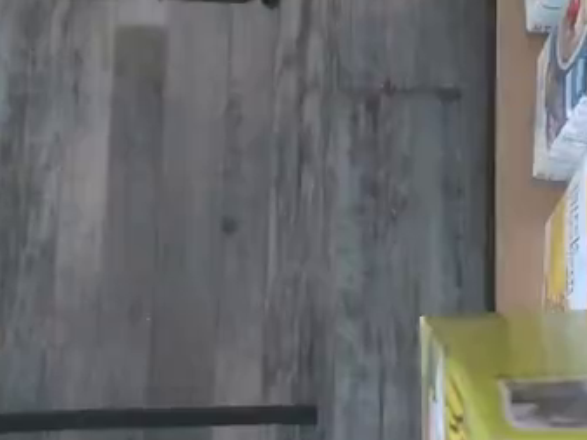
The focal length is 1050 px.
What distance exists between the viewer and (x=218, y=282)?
1092 millimetres

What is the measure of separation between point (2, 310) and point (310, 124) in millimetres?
369

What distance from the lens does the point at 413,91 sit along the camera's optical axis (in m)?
1.140

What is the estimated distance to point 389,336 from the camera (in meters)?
1.060

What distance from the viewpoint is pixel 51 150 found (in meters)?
1.151

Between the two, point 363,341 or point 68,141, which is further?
point 68,141

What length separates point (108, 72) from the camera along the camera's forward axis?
46.22 inches

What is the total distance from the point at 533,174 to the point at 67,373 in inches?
19.92

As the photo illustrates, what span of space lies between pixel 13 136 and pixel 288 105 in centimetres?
29.0

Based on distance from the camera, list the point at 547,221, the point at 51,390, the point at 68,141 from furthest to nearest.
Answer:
the point at 68,141
the point at 51,390
the point at 547,221

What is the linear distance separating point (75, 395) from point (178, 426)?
0.107 meters

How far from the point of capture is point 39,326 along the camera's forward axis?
109.4 cm

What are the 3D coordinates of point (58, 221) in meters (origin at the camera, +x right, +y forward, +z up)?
(-0.241, 1.126, -0.003)

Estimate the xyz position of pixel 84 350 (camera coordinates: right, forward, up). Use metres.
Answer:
(-0.209, 1.082, -0.132)

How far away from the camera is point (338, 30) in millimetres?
1168

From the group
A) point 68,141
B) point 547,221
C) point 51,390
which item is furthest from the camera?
point 68,141

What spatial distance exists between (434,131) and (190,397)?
379 mm

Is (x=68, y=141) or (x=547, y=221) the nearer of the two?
(x=547, y=221)

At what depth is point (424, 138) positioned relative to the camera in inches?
44.22

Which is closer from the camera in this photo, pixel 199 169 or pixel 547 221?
pixel 547 221

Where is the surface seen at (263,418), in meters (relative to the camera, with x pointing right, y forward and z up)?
(-0.030, 1.046, -0.198)

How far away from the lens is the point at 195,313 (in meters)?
1.084

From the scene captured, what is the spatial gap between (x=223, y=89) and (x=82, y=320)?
0.287m
